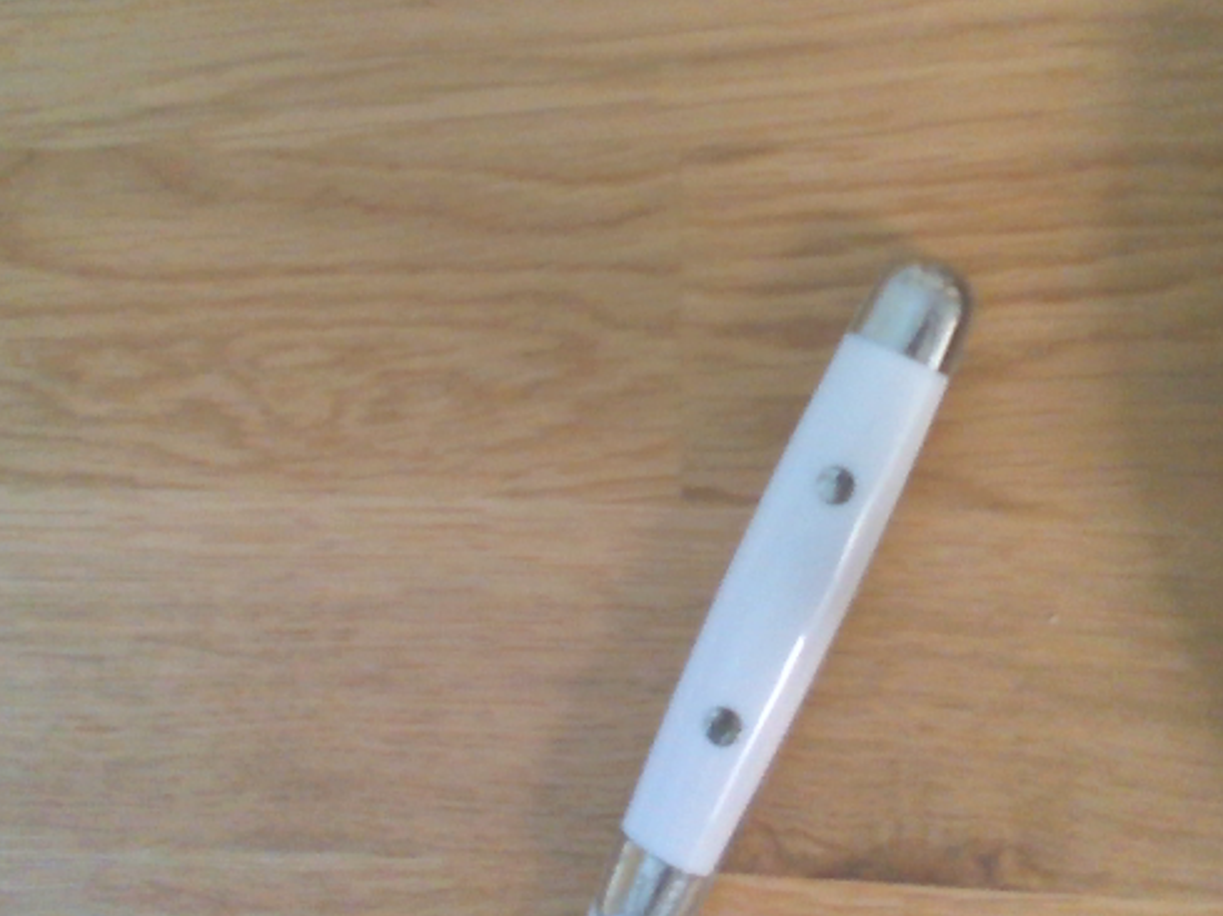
Query: Need the white handle's length.
Result: about 7.0cm
Query: Estimate the white handle's real width, not how big it looks in the image.
Result: about 1.5cm
Query: Judging by the image, how wide do you think the metal butt is?
Result: about 1.2cm
